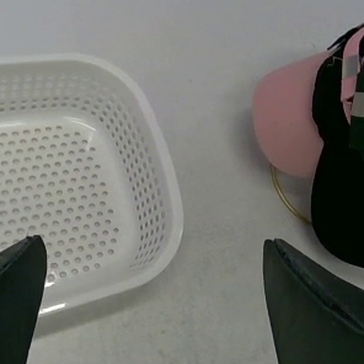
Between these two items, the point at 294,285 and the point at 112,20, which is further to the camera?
the point at 112,20

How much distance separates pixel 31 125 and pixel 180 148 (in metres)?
0.174

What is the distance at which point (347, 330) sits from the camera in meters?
0.079

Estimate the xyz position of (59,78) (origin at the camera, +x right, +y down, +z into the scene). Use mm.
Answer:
(-125, -106, 493)

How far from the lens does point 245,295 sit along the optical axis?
1.776 feet

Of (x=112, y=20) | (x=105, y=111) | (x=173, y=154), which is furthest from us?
(x=112, y=20)

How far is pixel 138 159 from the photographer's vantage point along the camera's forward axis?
1.653 ft

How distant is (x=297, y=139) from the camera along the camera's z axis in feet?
1.695

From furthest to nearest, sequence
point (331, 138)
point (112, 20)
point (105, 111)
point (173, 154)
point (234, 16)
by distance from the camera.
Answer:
1. point (234, 16)
2. point (112, 20)
3. point (173, 154)
4. point (105, 111)
5. point (331, 138)

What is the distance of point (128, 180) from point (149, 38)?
8.43 inches

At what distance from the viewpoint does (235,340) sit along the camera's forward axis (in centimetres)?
51.8

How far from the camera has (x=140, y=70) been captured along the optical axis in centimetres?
61.0

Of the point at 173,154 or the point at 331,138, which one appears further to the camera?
the point at 173,154

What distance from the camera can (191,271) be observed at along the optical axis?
1.742ft

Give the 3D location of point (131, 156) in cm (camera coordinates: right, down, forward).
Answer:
(-5.3, -2.6, 51.3)

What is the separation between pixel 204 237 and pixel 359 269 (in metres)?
0.210

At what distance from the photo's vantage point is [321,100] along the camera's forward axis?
1.597 ft

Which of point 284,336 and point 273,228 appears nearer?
point 284,336

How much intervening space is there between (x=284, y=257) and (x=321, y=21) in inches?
28.35

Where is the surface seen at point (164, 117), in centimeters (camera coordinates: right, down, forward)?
(-2.2, -7.9, 59.5)

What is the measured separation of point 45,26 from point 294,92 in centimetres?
30.7

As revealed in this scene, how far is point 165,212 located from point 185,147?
0.479 ft

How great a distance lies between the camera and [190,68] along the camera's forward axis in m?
0.637
